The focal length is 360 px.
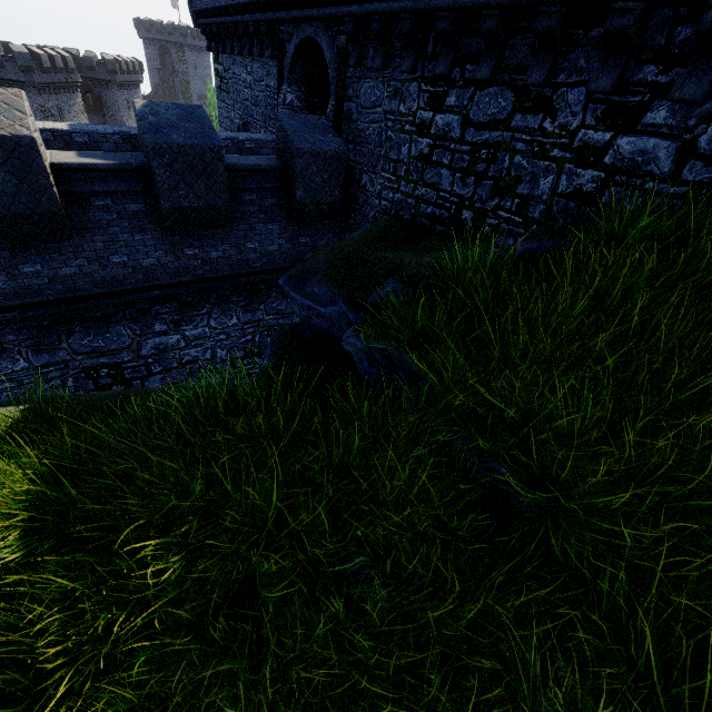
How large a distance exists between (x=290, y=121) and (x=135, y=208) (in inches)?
161

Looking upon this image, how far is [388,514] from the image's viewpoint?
3.26m

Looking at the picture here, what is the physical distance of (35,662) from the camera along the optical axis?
269 centimetres

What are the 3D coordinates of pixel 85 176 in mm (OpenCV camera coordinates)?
(-5160, -3422, 6781)

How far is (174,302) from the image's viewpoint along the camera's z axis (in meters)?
9.54

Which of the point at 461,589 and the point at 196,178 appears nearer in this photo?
the point at 461,589

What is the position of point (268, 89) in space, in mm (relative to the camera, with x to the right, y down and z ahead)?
(-3055, -9320, 12453)

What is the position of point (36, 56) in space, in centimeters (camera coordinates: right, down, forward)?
(-3656, -3427, 4069)

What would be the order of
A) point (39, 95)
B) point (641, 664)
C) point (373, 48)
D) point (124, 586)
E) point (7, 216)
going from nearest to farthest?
point (641, 664)
point (124, 586)
point (7, 216)
point (373, 48)
point (39, 95)

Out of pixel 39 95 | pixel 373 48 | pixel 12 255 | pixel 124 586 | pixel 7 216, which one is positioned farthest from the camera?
pixel 39 95

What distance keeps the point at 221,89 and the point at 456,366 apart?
740 inches

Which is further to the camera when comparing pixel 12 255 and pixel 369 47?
pixel 369 47

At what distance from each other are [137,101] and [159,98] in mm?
96681

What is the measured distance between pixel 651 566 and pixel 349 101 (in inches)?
416

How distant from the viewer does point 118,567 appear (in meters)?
2.78

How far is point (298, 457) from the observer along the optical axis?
3676 millimetres

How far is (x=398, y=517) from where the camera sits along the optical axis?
3.05m

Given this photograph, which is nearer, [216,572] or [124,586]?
[216,572]

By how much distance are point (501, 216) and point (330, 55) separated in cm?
664

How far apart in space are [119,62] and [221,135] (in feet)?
225

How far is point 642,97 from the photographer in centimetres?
447

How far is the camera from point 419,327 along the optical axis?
4414mm

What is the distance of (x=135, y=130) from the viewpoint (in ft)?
32.6
